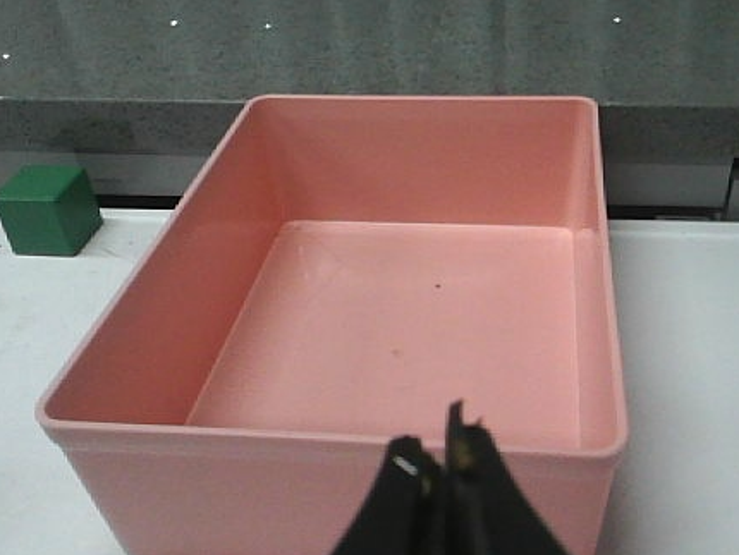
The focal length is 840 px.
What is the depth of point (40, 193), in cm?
61.4
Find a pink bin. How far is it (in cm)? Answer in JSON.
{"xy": [372, 262], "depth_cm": 60.2}
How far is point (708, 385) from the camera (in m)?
0.49
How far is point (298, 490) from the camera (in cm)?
35.9
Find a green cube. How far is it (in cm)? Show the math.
Location: (47, 208)
Edge pixels: (47, 165), (47, 255)
Size in the image = 255 - 165 = 90 px
True size ~ 6.7 cm
Distance from the camera = focal length * true size / size in the image = 840 * 6.7 / 90 = 62.5 cm
